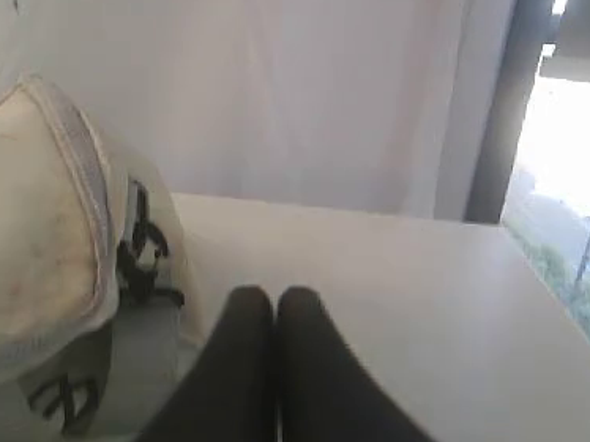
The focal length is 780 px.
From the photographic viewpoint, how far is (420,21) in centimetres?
77.0

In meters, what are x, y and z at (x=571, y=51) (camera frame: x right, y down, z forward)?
(0.390, -0.240, 1.108)

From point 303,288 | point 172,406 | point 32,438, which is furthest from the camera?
point 303,288

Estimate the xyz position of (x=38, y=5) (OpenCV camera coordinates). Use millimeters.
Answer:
(-250, -210, 736)

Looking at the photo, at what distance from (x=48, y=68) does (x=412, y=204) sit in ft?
1.339

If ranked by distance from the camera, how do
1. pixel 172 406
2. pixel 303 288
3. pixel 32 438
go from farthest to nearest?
1. pixel 303 288
2. pixel 32 438
3. pixel 172 406

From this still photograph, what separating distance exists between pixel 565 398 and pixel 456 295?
0.137 metres

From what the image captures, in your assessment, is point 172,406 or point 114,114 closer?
point 172,406

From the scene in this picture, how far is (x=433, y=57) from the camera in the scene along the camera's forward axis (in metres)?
0.782

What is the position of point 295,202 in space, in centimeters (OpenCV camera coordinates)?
(0.1, -2.0, 84.5)

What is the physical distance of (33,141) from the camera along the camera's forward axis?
0.427 meters

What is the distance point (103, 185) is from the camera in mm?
416

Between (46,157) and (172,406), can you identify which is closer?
(172,406)

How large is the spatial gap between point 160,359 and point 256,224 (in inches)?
12.21

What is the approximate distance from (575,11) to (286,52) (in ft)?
1.666

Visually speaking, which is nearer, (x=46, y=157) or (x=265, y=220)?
(x=46, y=157)

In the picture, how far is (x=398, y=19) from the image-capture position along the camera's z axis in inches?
30.22

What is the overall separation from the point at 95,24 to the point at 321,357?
0.713m

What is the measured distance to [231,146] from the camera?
31.92 inches

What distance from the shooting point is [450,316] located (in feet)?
2.042

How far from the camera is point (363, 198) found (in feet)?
2.789

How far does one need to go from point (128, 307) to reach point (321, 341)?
0.339 metres

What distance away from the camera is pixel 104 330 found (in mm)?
410
